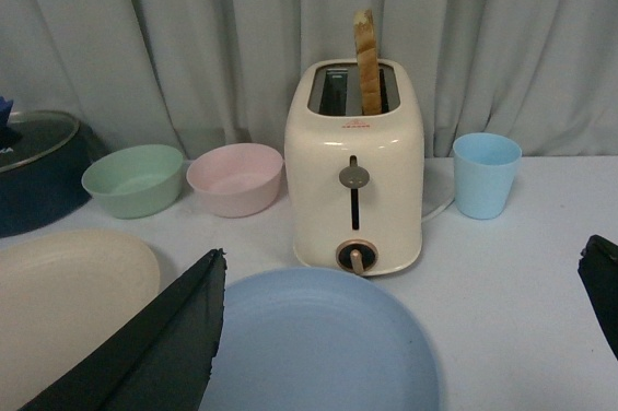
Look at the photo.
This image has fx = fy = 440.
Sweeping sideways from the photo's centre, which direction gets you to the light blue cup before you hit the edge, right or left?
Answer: right
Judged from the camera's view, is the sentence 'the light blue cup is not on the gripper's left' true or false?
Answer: true
